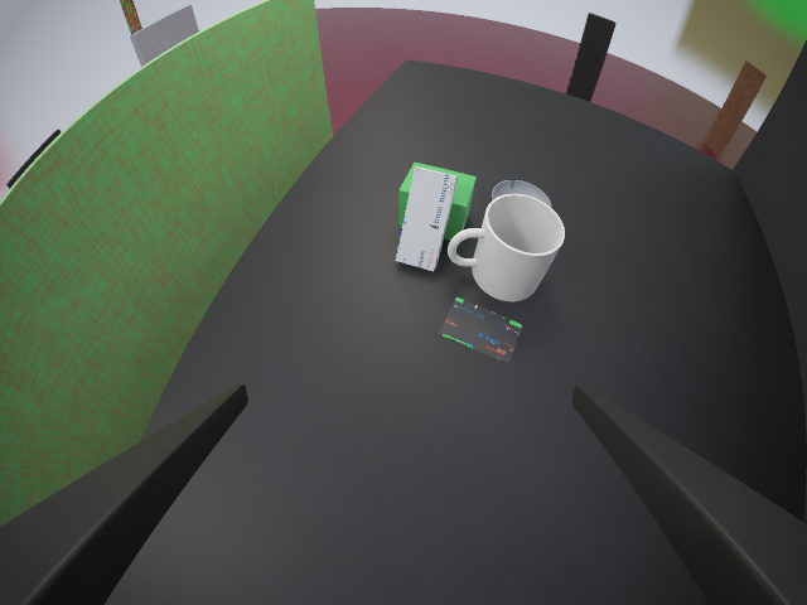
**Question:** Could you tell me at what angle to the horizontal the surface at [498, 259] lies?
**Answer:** ~90 degrees.

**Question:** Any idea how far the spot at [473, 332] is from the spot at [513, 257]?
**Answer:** ~3.9 inches.

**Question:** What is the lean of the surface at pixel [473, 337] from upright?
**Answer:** ~90 degrees.

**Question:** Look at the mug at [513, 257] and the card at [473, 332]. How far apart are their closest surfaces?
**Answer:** ~0.8 inches.

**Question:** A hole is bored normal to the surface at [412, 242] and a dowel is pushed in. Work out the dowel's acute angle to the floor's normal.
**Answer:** ~54 degrees.

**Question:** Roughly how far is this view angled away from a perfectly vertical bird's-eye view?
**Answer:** ~30 degrees.

